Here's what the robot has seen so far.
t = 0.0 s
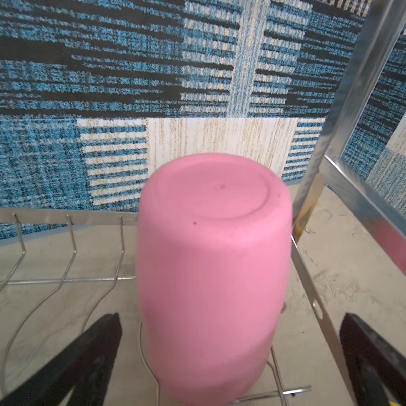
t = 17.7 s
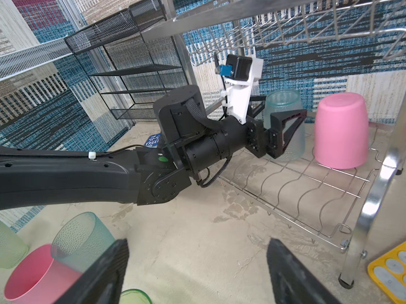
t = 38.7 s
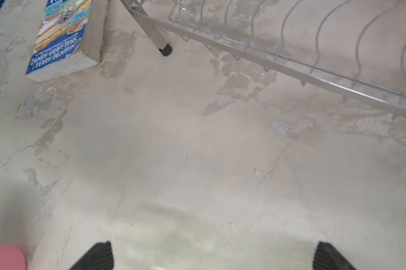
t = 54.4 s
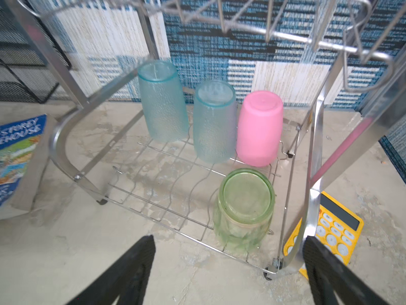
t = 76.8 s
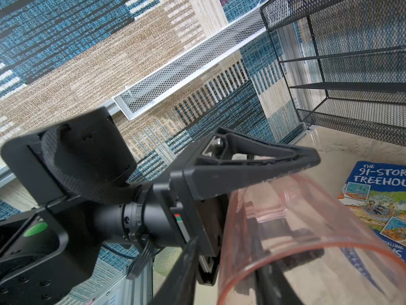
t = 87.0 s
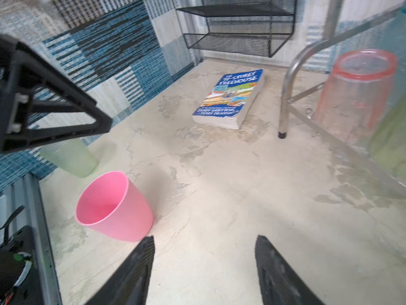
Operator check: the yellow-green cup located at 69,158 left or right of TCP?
left
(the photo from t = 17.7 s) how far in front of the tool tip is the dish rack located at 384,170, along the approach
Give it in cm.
9.9
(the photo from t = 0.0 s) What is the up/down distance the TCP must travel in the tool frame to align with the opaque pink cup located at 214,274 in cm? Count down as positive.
-3.5
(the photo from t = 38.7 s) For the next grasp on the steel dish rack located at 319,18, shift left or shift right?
right
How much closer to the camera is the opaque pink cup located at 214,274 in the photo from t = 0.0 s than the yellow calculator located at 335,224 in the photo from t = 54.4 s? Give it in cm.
22.6
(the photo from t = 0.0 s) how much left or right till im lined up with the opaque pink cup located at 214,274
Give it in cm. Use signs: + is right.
-0.4
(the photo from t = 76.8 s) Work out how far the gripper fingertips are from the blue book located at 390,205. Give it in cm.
35.7
